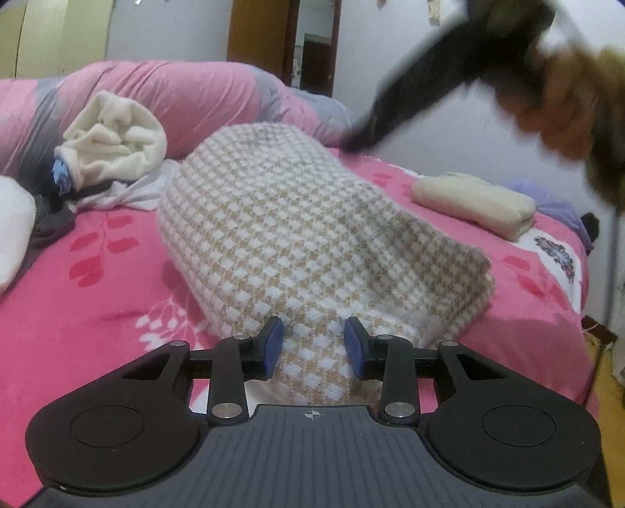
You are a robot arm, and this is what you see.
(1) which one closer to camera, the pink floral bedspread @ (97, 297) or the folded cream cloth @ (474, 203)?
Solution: the pink floral bedspread
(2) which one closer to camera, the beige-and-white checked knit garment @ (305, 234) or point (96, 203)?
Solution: the beige-and-white checked knit garment @ (305, 234)
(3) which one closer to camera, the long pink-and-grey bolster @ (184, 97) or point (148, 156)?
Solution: point (148, 156)
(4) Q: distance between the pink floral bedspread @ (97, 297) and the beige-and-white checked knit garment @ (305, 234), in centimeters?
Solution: 21.5 centimeters
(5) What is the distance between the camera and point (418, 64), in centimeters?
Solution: 13.2 centimeters
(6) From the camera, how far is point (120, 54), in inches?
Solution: 57.7 inches
